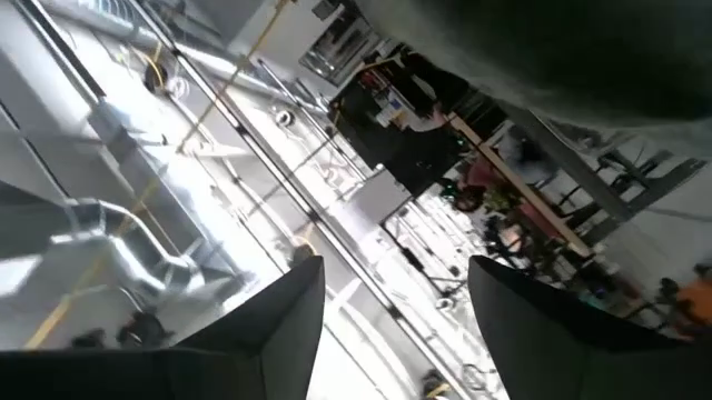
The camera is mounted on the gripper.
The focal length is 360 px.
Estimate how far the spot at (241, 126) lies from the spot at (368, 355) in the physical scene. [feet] ~9.4 ft
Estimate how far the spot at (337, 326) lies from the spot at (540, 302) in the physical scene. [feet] ~13.2 ft
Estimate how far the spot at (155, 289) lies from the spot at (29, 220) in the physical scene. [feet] ~2.8 ft
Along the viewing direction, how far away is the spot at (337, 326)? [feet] ~12.7 ft
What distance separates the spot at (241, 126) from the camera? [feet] ~13.3 ft
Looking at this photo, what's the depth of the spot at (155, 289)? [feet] ~8.3 ft
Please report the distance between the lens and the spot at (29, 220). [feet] ~6.3 ft
